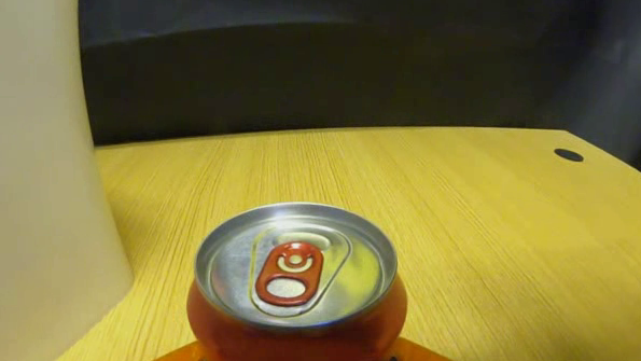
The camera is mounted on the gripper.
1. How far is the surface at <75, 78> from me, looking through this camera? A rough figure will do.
The picture puts the surface at <75, 78> at a depth of 14 cm.
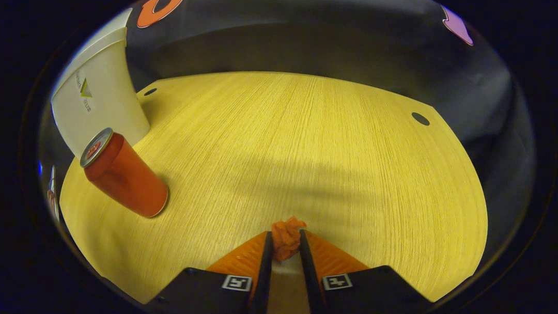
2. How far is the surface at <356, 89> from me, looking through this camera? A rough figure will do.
The picture puts the surface at <356, 89> at a depth of 36 cm.
